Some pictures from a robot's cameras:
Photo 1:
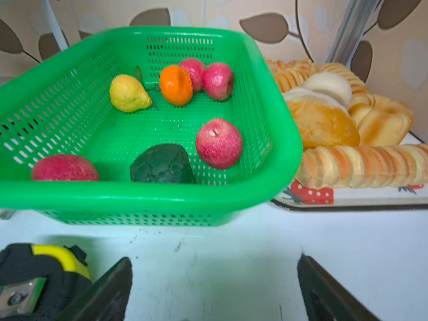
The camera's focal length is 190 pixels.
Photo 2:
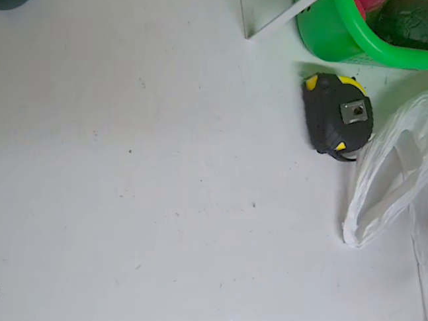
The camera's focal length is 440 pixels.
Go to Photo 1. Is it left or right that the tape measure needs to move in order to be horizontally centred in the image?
right
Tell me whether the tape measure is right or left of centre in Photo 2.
right
